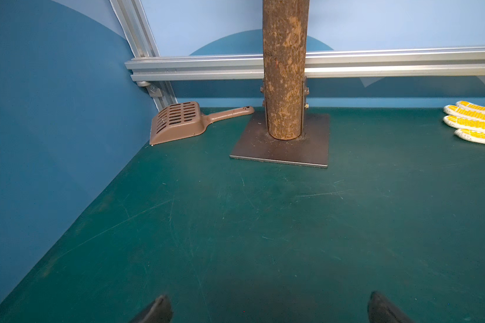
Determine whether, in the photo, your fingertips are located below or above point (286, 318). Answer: above
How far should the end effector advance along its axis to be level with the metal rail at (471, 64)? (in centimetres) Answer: ~28.2 cm
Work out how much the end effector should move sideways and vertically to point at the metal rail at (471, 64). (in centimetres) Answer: right 31.1 cm; up 9.5 cm
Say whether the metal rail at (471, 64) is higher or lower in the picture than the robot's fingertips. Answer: higher
